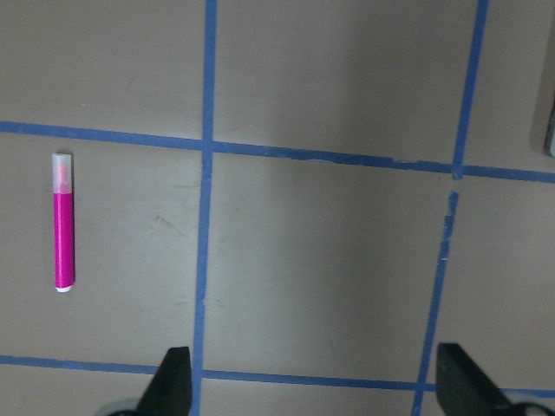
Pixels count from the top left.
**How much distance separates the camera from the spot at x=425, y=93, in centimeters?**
37.2 cm from the camera.

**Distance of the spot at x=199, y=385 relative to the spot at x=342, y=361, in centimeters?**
Roughly 15.5 cm in a straight line.

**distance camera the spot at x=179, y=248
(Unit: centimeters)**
Depth: 39.5 cm.

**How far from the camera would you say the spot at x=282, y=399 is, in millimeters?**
437 mm, roughly.

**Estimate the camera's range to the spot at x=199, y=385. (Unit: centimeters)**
Roughly 42.9 cm.

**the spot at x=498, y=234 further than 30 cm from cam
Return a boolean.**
True

